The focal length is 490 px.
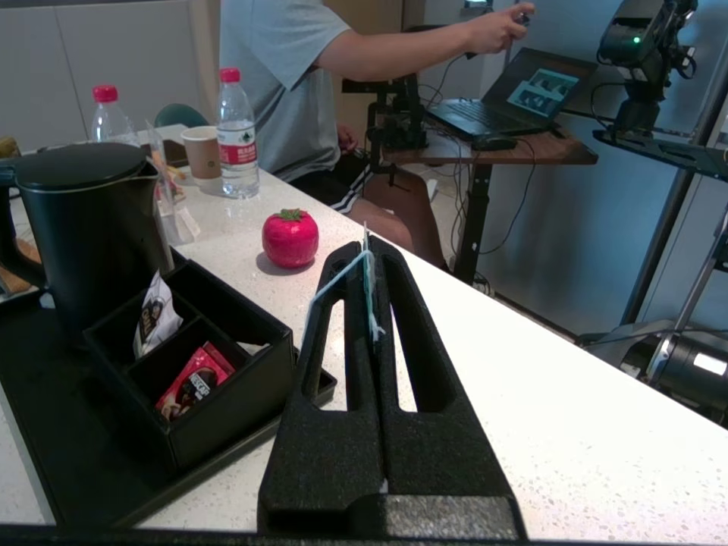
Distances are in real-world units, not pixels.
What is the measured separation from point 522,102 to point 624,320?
77.0 cm

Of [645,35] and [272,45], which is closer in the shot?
[645,35]

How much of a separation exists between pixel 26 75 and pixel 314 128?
124.6 centimetres

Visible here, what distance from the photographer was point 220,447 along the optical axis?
388 mm

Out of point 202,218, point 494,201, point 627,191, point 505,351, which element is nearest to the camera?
point 505,351

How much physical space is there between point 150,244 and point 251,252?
0.216m

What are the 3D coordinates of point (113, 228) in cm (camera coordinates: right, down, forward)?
(-24.1, -4.3, 45.2)

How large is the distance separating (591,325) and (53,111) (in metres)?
2.164

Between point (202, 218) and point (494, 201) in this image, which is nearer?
point (202, 218)

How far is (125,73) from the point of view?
1945 millimetres

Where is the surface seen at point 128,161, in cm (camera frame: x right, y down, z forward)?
(-23.1, -10.9, 46.2)

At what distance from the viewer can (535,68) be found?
1495mm

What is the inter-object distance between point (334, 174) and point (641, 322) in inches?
39.91

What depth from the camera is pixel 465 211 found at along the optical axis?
154.8 cm

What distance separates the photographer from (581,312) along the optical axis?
1.760m

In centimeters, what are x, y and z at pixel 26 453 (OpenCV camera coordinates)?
(-29.1, 15.6, 39.7)

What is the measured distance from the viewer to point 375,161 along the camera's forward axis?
138.3 centimetres

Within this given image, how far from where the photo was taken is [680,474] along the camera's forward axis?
0.402m

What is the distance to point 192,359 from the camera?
42.4 centimetres

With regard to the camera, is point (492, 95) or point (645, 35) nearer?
point (645, 35)

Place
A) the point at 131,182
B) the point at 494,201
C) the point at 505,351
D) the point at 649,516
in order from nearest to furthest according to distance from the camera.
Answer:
the point at 649,516
the point at 131,182
the point at 505,351
the point at 494,201

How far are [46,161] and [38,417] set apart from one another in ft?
0.811

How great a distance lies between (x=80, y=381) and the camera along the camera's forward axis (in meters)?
0.465
